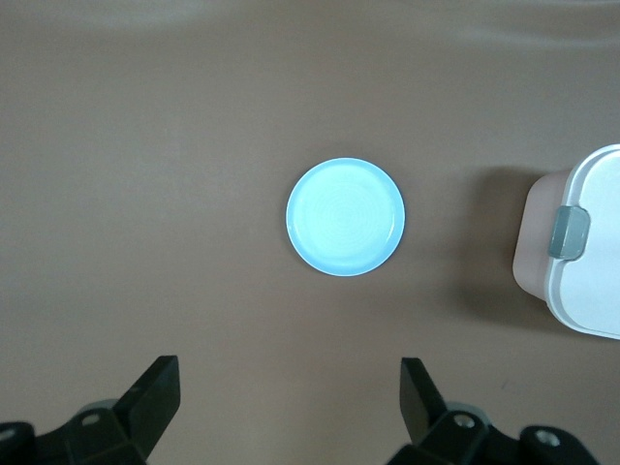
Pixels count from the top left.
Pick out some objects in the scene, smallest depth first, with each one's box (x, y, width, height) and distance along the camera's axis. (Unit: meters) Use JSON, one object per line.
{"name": "white plastic container", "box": [513, 144, 107, 195], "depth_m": 0.456}
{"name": "light blue plate", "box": [286, 158, 119, 118], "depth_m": 0.604}

